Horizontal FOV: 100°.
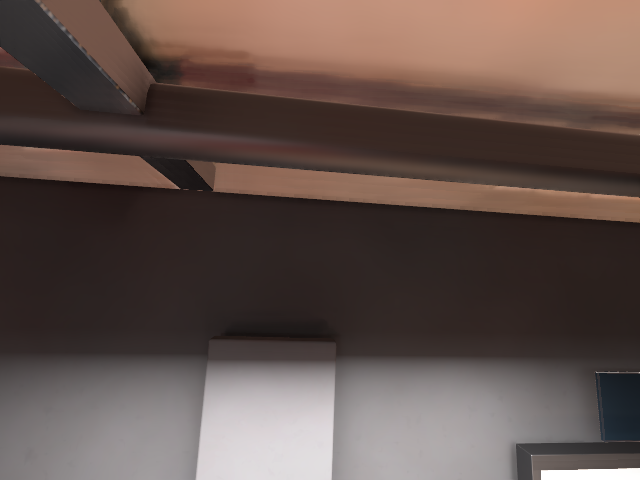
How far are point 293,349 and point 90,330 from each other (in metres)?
0.840

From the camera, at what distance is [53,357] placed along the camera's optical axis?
1080 mm

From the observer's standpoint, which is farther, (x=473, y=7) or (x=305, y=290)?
(x=305, y=290)

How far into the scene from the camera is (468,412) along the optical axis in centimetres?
121.7

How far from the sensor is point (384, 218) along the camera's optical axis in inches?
51.19

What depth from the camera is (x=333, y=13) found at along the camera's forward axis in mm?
380

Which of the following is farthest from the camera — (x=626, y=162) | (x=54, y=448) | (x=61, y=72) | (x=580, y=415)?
(x=580, y=415)

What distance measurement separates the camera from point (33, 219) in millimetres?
1141

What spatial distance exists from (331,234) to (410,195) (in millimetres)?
388

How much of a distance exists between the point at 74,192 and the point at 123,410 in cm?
93.6

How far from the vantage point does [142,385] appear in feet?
3.604

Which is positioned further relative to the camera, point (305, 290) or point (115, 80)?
point (305, 290)

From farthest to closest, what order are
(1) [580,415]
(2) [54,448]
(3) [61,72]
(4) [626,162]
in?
1. (1) [580,415]
2. (2) [54,448]
3. (4) [626,162]
4. (3) [61,72]

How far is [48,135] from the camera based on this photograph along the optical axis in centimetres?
43.6

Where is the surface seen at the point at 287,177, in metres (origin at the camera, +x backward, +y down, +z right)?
(-1.017, -0.235, -0.122)

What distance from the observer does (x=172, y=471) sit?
106.9cm

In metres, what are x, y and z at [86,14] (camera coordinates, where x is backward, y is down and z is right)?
(-0.314, -0.263, -0.272)

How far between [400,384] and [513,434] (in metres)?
0.571

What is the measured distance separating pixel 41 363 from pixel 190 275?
64.7cm

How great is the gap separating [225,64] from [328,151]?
9.55 inches

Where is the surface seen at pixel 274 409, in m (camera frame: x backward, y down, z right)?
(-1.027, 0.645, -0.173)

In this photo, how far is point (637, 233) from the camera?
4.702ft
